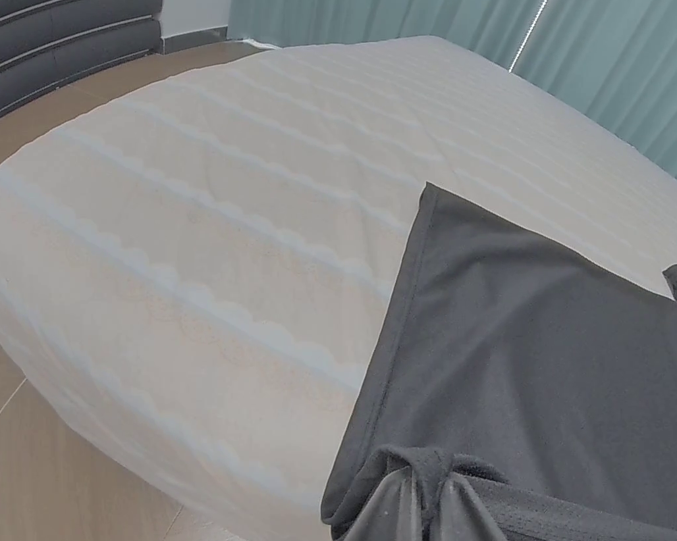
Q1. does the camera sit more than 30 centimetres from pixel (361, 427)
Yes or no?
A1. no

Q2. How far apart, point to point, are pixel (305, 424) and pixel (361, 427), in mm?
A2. 32 millimetres

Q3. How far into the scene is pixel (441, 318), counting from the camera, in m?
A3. 0.24 metres from the camera.

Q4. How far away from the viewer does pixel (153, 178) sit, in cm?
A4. It's 29 centimetres away.

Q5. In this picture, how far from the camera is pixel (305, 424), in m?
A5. Somewhere near 0.18 metres.

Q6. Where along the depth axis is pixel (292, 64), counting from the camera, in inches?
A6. Roughly 22 inches.

